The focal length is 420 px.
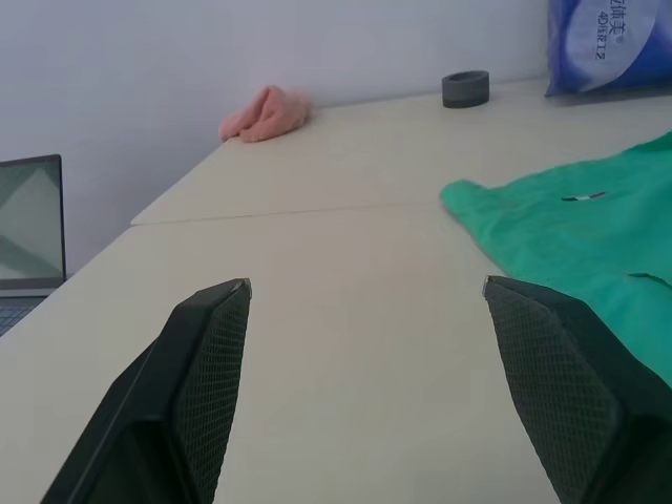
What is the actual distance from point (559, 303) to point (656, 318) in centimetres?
15.6

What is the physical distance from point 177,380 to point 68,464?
1.8cm

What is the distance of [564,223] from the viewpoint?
0.926 ft

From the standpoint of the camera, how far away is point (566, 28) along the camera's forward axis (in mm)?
472

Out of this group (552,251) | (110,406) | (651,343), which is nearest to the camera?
(110,406)

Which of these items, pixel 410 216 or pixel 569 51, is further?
pixel 569 51

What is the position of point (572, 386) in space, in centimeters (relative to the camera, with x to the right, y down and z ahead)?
(3.8, 2.1, 6.6)

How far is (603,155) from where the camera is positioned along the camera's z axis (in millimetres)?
369

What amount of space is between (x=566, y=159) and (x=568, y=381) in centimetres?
37.1

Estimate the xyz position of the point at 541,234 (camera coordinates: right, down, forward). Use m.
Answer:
(0.135, -0.013, 0.272)

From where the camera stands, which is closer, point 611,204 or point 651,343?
point 651,343

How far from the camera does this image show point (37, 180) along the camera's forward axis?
0.79 m

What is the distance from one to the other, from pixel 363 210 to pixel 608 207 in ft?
0.62

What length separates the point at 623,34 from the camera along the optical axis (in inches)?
17.97

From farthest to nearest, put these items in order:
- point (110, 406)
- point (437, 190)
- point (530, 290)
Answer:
1. point (437, 190)
2. point (530, 290)
3. point (110, 406)

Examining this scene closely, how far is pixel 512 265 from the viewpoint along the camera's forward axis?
0.26 m

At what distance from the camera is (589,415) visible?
6.2 centimetres

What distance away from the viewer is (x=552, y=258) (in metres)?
0.25

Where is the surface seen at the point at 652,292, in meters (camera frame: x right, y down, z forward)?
(0.154, 0.018, 0.199)

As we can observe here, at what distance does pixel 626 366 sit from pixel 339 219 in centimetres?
31.3

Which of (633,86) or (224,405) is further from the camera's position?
(633,86)

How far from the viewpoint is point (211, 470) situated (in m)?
0.07

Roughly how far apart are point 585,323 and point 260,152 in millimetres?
562
